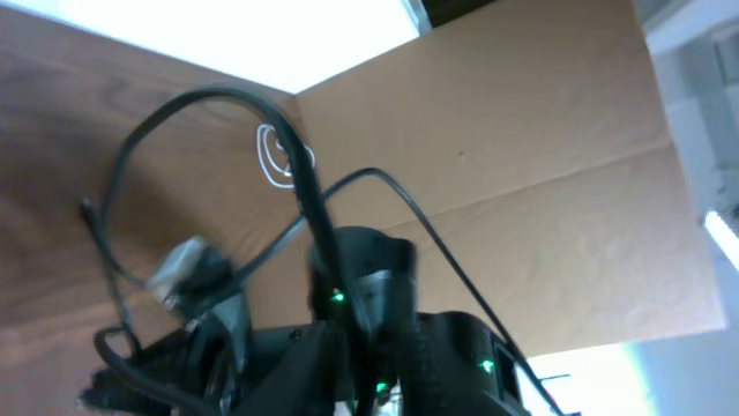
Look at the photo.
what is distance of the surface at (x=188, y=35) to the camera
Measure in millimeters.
565
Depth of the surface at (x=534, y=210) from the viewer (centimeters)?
85.3
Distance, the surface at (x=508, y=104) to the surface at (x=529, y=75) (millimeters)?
73
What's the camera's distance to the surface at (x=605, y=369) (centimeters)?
249.7
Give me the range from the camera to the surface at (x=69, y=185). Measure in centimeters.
39.5
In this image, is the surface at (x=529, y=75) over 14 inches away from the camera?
yes
